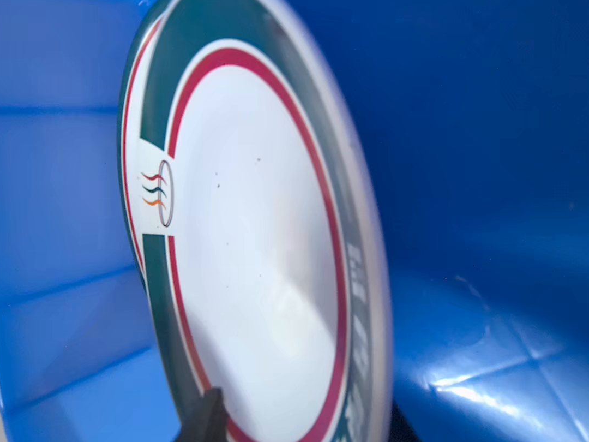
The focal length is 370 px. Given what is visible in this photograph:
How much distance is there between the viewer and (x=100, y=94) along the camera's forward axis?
0.201 metres

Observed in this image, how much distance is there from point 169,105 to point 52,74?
0.075 metres

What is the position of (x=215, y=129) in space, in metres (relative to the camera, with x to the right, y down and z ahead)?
(-0.030, -0.033, 0.138)

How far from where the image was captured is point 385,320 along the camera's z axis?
7.2cm

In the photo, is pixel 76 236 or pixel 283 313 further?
pixel 76 236

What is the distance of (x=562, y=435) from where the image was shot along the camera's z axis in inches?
3.99

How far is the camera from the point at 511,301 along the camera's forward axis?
0.103m

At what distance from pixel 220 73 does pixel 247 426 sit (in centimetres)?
12.5

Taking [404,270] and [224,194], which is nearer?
[404,270]

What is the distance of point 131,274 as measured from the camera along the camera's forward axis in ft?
0.783

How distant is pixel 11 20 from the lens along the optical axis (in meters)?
0.164

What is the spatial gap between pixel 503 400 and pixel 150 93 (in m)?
0.174

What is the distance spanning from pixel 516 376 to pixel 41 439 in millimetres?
235

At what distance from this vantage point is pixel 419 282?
12.1 centimetres

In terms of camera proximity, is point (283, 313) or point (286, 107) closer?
point (286, 107)

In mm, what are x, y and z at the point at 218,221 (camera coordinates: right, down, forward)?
(-32, 0, 156)

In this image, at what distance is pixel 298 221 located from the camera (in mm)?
117

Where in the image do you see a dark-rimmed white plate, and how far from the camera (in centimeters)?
[259,234], 13.6 centimeters
